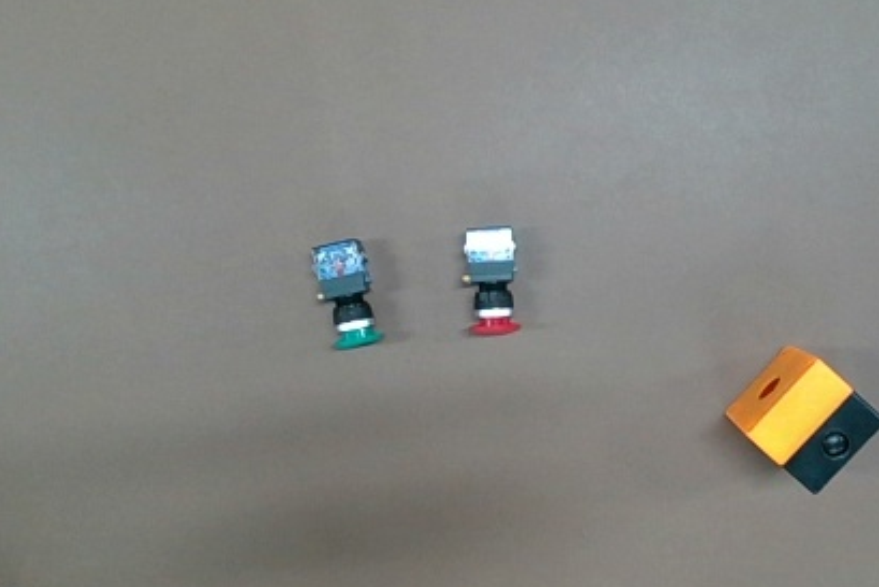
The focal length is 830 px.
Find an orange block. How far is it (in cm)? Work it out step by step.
Pixel: (798, 392)
Edge pixels: (753, 439), (824, 364)
Size in the image = √((824 - 753)² + (439 - 364)²) = 103 px
Real size ≈ 6.9 cm
Distance = focal length · real size / size in the image = 830 · 6.9 / 103 = 55.6 cm
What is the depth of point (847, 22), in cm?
60.3
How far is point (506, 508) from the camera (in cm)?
65.8
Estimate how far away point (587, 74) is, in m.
0.615
